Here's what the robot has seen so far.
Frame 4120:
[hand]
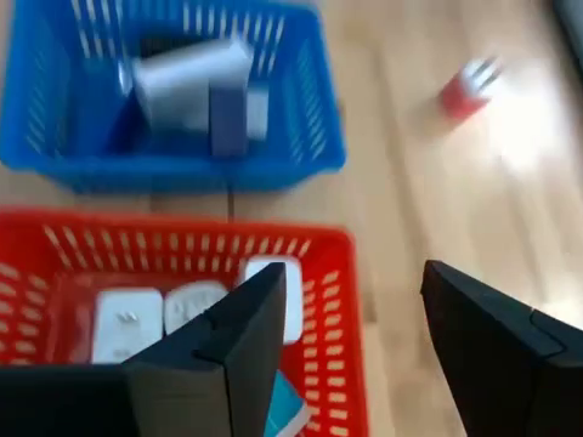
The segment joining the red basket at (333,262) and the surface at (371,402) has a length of 3.7 in.
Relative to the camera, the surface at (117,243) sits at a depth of 7.3 in.
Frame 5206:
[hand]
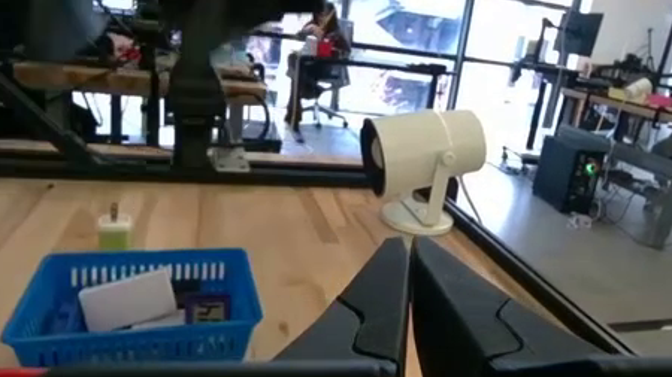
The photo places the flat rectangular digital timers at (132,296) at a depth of 15.0 in.
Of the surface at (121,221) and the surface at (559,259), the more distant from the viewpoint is the surface at (559,259).
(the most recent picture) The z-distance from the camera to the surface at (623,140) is 130.0 in.
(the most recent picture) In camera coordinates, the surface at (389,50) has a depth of 168.2 in.
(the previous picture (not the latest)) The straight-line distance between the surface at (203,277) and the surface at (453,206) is 7.4 in.
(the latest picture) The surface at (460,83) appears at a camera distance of 172.7 in.
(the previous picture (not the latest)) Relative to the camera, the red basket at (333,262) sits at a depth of 7.8 in.
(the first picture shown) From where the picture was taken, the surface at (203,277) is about 8.6 in away.
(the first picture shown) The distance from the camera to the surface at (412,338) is 9.7 in.
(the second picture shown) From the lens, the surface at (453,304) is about 2.8 in away.
